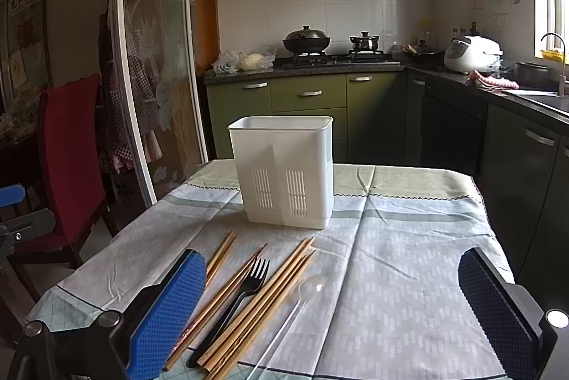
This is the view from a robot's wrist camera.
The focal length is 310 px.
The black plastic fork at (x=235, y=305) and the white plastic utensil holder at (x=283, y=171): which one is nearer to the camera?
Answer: Pretty sure it's the black plastic fork.
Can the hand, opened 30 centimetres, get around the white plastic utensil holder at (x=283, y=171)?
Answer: yes
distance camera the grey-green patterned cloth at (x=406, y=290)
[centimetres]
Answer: Roughly 33.5 centimetres.
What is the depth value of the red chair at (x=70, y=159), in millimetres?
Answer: The camera is 864 millimetres from the red chair at (x=70, y=159).
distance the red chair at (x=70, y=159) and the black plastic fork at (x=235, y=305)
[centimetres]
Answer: Best guess: 104.0 centimetres.
